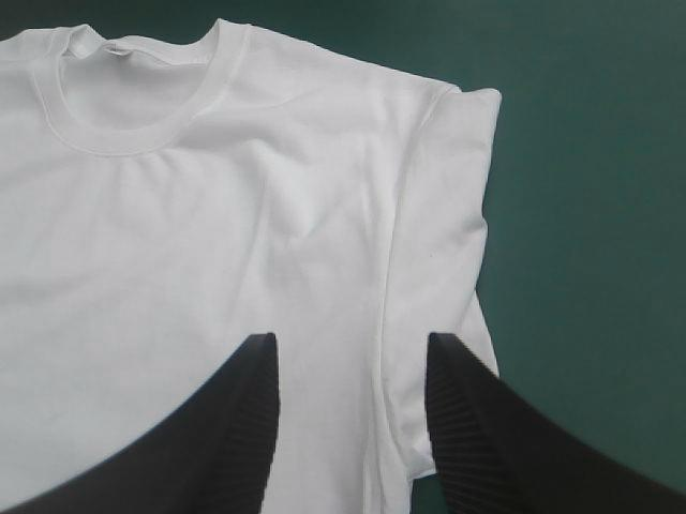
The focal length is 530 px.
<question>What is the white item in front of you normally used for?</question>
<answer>It is normally worn on the upper body as clothing.</answer>
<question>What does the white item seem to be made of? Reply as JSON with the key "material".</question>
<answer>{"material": "fabric"}</answer>
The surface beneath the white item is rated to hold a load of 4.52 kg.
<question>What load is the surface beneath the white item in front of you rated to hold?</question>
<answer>4.52 kg</answer>
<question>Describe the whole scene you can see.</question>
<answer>A white T-shirt lies on a plain dark green surface, with its round neckline near the top left and a sleeve folded down along its right side. Two black gripper fingers reach in from the bottom of the view, over the shirt.</answer>
<question>What's the depth to the collar seen at (139,135)? Give it in inches. Digits only.</question>
<answer>15.4</answer>
